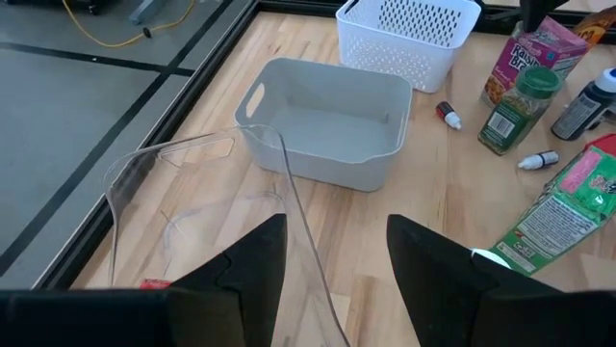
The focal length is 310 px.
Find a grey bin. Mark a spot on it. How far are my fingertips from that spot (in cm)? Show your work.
Where the fingertips would meet: pixel (339, 230), depth ≈ 11.0 cm
Grey bin: pixel (337, 107), depth ≈ 45.9 cm
Ahead = object depth - fingertip depth = 45.9 - 11.0 = 34.9 cm
Right of the fingertips ≈ 2.9 cm
Down from the fingertips ≈ -12.0 cm
Distance = sqrt(ahead^2 + right^2 + down^2) = sqrt(34.9^2 + 2.9^2 + (-12.0)^2) = 37.0 cm
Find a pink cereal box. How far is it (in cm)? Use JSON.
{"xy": [551, 47], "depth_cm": 35.1}
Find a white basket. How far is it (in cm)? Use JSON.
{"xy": [402, 44], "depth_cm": 44.8}
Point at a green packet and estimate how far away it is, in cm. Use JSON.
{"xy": [572, 210], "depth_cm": 23.6}
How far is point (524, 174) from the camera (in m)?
0.397
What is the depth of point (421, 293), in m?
0.080
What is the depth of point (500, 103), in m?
0.379
